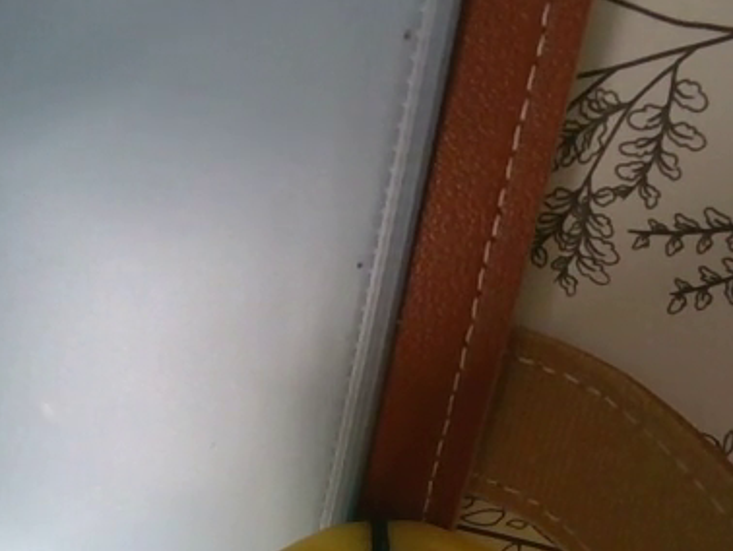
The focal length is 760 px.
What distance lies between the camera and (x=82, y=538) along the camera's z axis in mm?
98

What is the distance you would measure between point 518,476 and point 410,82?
0.046 meters

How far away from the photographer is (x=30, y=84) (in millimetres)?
79

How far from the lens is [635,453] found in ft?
0.254

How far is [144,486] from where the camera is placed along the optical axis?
0.093 m

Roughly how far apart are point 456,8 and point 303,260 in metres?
0.029

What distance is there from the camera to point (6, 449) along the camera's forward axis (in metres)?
0.096

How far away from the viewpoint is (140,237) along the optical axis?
3.25 inches

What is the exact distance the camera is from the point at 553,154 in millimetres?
75

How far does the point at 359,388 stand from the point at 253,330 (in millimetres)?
13

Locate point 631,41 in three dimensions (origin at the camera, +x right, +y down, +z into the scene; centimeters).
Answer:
(2.6, -2.3, 7.2)

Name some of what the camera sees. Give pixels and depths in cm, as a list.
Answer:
- brown strap [656,507]: 7.6 cm

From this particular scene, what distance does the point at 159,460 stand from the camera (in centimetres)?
9.1

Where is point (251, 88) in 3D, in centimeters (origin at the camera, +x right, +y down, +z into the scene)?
(-1.1, -1.9, 7.5)

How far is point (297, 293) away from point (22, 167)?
0.110 feet
